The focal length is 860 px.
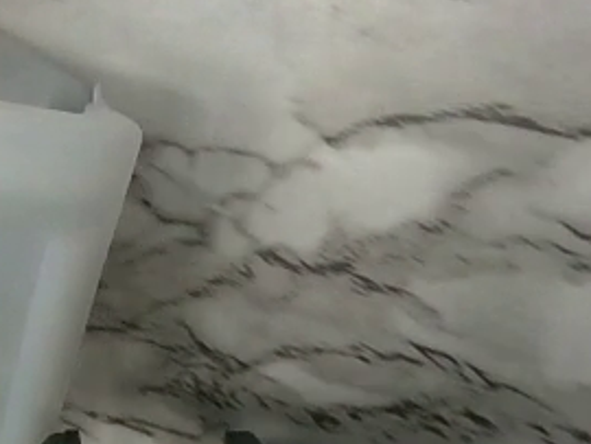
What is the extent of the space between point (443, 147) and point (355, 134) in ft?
0.042

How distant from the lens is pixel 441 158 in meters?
0.121

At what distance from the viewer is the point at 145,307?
0.505ft

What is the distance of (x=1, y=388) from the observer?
12.6 centimetres

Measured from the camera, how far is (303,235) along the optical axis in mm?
134

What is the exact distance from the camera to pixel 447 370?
128 mm

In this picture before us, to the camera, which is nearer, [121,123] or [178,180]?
[121,123]

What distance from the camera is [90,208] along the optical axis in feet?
0.382

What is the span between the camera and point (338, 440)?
0.461ft

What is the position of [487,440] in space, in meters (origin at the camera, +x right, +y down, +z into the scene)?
(0.028, 0.032, 0.128)

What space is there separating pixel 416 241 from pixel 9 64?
7.5 centimetres

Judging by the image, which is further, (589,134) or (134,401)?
(134,401)

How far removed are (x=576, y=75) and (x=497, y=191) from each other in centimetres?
1.7

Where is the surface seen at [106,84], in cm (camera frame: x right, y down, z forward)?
(-3.2, -2.3, 14.5)

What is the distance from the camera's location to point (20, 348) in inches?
4.86

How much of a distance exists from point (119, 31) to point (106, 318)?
5.2 centimetres

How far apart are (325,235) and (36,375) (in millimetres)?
49

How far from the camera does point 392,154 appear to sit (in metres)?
0.124

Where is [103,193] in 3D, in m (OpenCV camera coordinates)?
(-0.026, -0.004, 0.117)

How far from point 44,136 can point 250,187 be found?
3.8 centimetres
